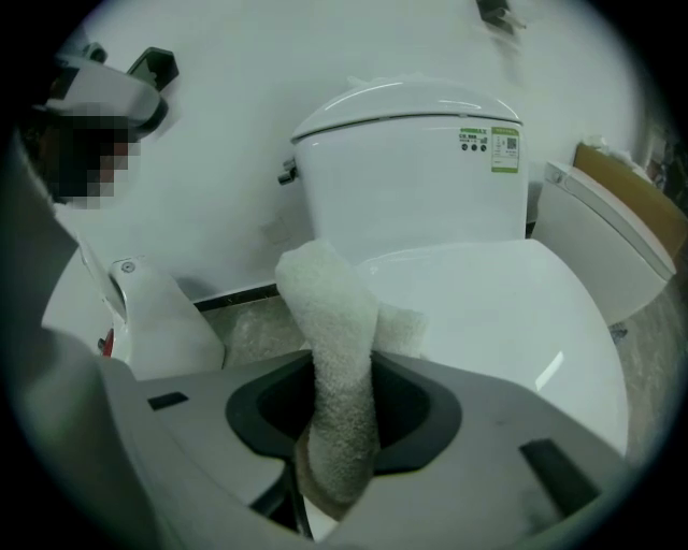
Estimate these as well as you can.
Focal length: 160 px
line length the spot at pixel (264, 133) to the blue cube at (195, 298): Can't see any blue cube.
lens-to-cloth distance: 9.7 cm.
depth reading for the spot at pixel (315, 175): 20.0 cm.
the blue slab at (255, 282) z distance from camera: No blue slab in this image.
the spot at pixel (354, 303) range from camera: 9.9 cm.
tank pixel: (415, 161)
